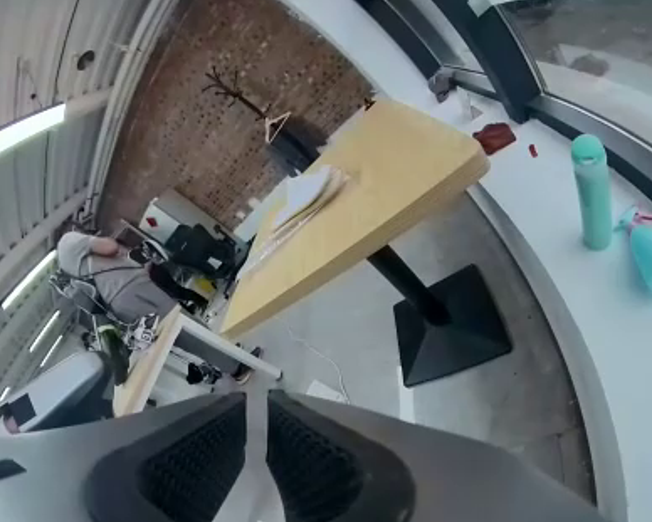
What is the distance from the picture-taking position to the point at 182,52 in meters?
2.019

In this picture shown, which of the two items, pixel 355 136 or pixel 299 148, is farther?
pixel 299 148

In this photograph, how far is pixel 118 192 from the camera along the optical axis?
3092 millimetres

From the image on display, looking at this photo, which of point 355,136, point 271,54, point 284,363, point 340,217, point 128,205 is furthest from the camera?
point 128,205

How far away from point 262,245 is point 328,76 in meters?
2.440

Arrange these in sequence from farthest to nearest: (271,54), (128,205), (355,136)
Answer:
(128,205), (271,54), (355,136)

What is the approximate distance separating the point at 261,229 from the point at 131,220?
13.157 feet

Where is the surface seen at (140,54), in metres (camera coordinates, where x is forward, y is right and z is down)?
(1.770, -1.780, -2.244)

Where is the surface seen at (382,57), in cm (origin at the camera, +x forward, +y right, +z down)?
(134.1, 39.7, -120.6)

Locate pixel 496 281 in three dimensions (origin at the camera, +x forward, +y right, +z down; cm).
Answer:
(94.4, 66.1, 7.2)

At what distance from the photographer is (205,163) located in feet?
9.586

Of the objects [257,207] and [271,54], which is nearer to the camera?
[271,54]

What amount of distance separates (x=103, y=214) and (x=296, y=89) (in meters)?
3.855

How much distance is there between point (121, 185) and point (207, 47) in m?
2.462

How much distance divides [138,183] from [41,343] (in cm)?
429.7

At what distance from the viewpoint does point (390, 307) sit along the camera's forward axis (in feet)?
4.078

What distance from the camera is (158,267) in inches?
115.69

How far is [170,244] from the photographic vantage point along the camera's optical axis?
2214 millimetres

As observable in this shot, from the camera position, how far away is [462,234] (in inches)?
46.72

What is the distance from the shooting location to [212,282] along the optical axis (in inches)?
140.88

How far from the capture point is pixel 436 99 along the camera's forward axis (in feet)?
4.237

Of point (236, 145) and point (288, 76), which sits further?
point (236, 145)

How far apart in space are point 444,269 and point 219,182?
9.714 ft
